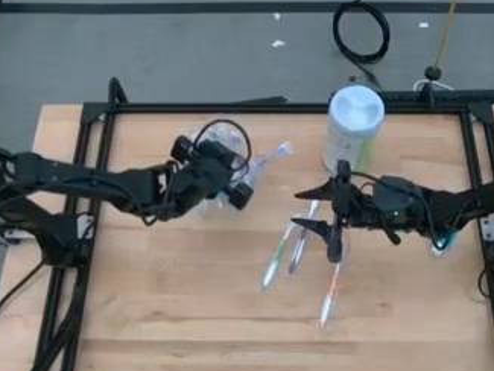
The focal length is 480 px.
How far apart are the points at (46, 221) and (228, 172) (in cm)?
33.8
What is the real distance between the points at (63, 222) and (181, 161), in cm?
24.7
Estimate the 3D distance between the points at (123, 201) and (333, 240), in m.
0.350
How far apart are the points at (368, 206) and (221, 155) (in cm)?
27.4
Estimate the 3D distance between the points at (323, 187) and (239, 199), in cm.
16.4
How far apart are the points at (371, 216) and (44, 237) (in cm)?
58.8
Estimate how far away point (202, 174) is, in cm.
79.7
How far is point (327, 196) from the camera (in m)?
0.887
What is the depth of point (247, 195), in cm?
91.0
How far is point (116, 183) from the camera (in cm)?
77.7
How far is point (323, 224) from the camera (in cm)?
82.7
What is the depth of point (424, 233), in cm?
79.4
